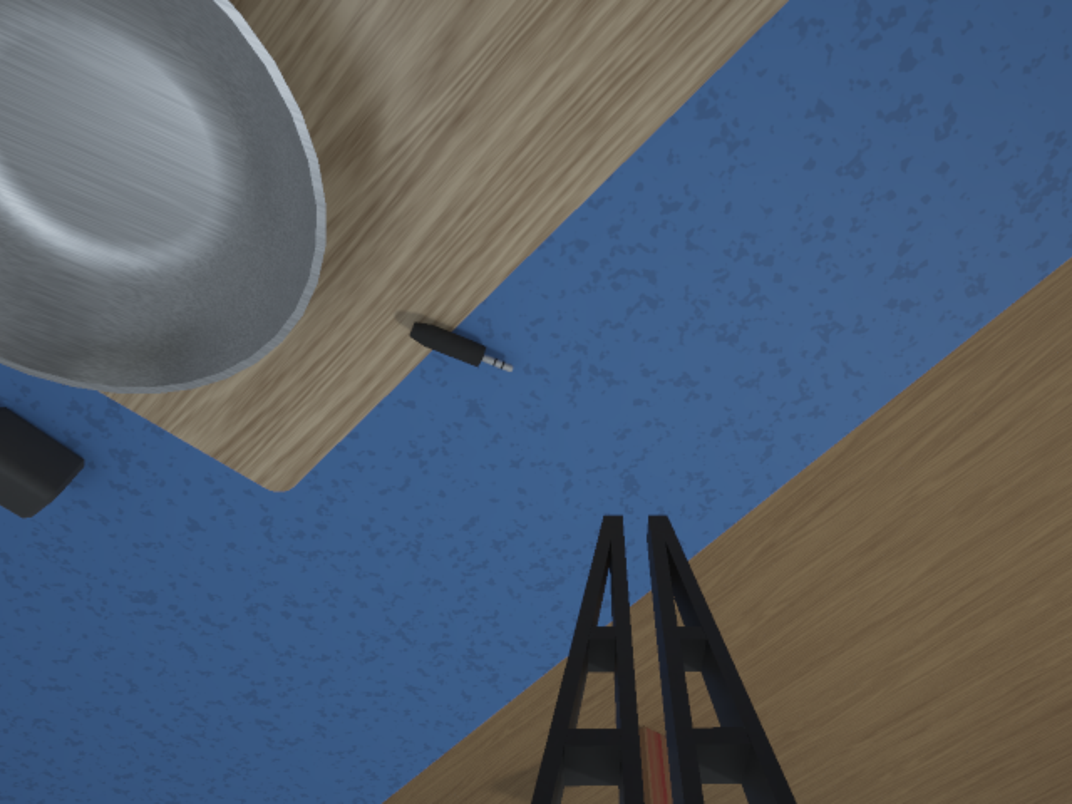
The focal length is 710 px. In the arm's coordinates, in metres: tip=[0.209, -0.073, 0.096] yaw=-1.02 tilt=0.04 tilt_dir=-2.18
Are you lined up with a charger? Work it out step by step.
Charger: pixel (2, 456)
Where the gripper would land: (600, 194)
Offset right in the picture ≈ -0.245 m
Offset up in the picture ≈ -0.108 m
Picture right, in the arm's axes = (cos(yaw), sin(yaw)) = (cos(-1.02), sin(-1.02)) = (0.523, -0.852)
Picture up, in the arm's axes = (-sin(yaw), cos(yaw)) = (0.852, 0.523)
Move = offset right * picture right + offset up * picture up = -0.245 * (0.523, -0.852) + (-0.108) * (0.852, 0.523) = (-0.220, 0.152) m
New position = tip + move = (0.209, -0.073) + (-0.220, 0.152) = (-0.011, 0.079) m
Length of the move = sqrt((-0.220)^2 + 0.152^2) = 0.267 m
Lined up (within 0.02 m)? 0.267 >= 0.02, so no
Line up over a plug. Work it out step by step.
Plug: pixel (454, 345)
Where the gripper would land: (600, 194)
Offset right in the picture ≈ -0.058 m
Offset up in the picture ≈ -0.060 m
Picture right, in the arm's axes = (cos(yaw), sin(yaw)) = (cos(-1.02), sin(-1.02)) = (0.523, -0.852)
Picture up, in the arm's axes = (-sin(yaw), cos(yaw)) = (0.852, 0.523)
Move = offset right * picture right + offset up * picture up = -0.058 * (0.523, -0.852) + (-0.060) * (0.852, 0.523) = (-0.081, 0.018) m
New position = tip + move = (0.209, -0.073) + (-0.081, 0.018) = (0.128, -0.055) m
Length of the move = sqrt((-0.081)^2 + 0.018^2) = 0.083 m
Lined up to begin with (within 0.02 m)? 0.083 >= 0.02, so no
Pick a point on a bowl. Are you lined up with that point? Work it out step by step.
Bowl: pixel (104, 190)
Where the gripper would land: (600, 194)
Offset right in the picture ≈ -0.177 m
Offset up in the picture ≈ -0.002 m
Picture right, in the arm's axes = (cos(yaw), sin(yaw)) = (cos(-1.02), sin(-1.02)) = (0.523, -0.852)
Picture up, in the arm's axes = (-sin(yaw), cos(yaw)) = (0.852, 0.523)
Move = offset right * picture right + offset up * picture up = -0.177 * (0.523, -0.852) + (-0.002) * (0.852, 0.523) = (-0.094, 0.150) m
New position = tip + move = (0.209, -0.073) + (-0.094, 0.150) = (0.115, 0.077) m
Length of the move = sqrt((-0.094)^2 + 0.150^2) = 0.177 m
Lined up (within 0.02 m)? 0.177 >= 0.02, so no
